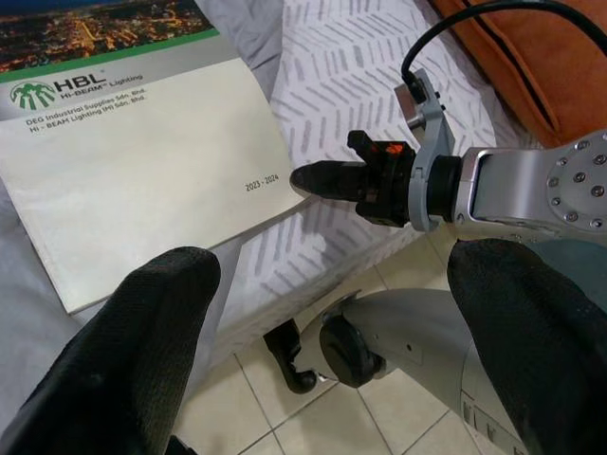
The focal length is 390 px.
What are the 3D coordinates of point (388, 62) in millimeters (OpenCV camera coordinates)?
(94, -193, 443)

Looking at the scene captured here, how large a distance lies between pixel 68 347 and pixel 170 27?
0.333 m

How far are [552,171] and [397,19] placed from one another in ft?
1.146

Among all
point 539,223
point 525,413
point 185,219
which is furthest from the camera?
point 185,219

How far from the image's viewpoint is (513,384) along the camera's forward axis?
0.073m

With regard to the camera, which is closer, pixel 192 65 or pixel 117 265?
pixel 117 265

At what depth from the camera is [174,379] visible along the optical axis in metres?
0.074

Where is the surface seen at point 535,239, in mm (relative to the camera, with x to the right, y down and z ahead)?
(133, 7, 222)

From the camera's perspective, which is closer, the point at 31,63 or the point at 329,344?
the point at 31,63

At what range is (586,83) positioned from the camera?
1.332 ft

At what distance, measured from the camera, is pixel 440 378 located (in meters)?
0.300

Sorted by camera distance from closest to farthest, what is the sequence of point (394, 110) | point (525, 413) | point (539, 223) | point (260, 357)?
1. point (525, 413)
2. point (539, 223)
3. point (394, 110)
4. point (260, 357)

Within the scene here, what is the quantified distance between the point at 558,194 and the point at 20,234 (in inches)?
11.64

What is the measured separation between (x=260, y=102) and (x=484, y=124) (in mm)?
303

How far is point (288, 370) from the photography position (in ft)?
2.300

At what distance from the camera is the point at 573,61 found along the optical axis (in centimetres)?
40.8

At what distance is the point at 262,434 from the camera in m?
0.699

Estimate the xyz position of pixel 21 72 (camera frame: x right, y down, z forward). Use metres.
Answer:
(-0.202, -0.110, 0.268)

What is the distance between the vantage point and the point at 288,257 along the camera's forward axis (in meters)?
0.338

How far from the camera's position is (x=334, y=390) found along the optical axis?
2.509 ft

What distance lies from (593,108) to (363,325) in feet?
1.106

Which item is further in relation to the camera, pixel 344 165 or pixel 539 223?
pixel 344 165

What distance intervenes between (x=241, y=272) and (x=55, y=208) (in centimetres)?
13.9
